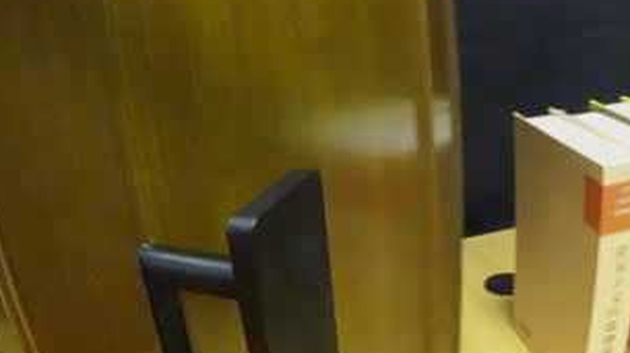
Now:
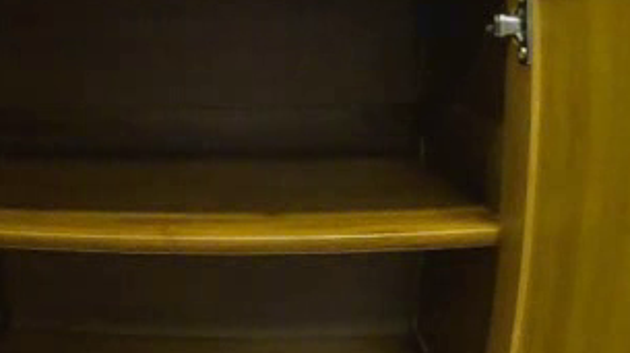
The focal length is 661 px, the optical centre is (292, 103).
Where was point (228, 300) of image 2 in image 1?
hidden
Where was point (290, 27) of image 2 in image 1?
out of view
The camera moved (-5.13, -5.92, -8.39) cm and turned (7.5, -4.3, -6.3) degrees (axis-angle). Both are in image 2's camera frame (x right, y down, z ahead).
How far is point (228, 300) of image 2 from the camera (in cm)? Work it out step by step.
Match in image 1: hidden, so can't triangulate
Depth ≈ 87.1 cm
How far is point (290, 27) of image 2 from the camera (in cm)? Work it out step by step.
Match in image 1: out of view, so can't triangulate
Depth ≈ 84.0 cm
